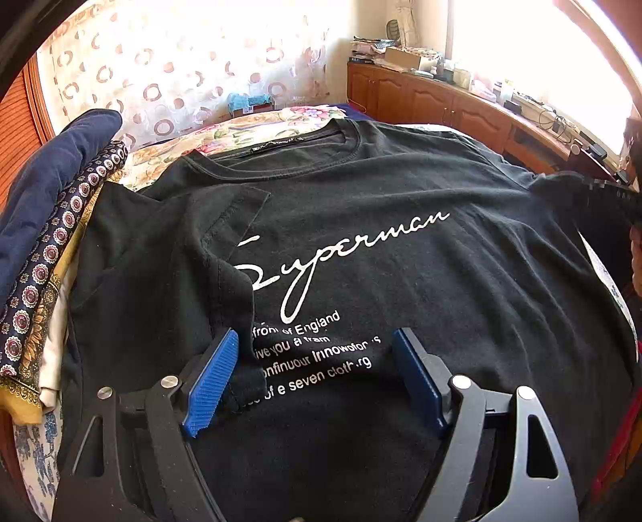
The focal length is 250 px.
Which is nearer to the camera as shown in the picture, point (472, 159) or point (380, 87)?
point (472, 159)

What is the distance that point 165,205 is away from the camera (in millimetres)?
182

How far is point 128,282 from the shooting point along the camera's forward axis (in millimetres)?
126

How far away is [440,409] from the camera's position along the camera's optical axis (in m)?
0.06

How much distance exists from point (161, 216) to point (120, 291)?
74mm

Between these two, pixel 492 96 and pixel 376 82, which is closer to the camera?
pixel 492 96

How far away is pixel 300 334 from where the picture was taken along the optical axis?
0.391 feet

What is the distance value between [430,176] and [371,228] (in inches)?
3.96

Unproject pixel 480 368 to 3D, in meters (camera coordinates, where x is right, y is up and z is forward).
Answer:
(0.084, -0.050, 0.099)

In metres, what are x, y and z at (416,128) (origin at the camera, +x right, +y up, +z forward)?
(0.140, 0.195, 0.282)

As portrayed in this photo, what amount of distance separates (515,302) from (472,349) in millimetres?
53

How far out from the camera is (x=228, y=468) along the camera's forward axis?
0.08 metres

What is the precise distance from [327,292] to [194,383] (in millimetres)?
84

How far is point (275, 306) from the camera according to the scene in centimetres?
13.0

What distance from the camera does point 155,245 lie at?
0.15 metres

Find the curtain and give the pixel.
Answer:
(181, 72)

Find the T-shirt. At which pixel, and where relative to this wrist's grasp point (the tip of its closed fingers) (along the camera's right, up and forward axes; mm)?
(401, 261), offset (53, 40, 15)

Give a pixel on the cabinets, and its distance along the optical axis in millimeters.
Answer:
(421, 100), 1135 millimeters

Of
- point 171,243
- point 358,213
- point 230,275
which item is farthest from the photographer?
point 358,213

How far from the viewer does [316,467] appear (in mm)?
80

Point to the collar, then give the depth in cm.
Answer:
(345, 139), 25.5 cm
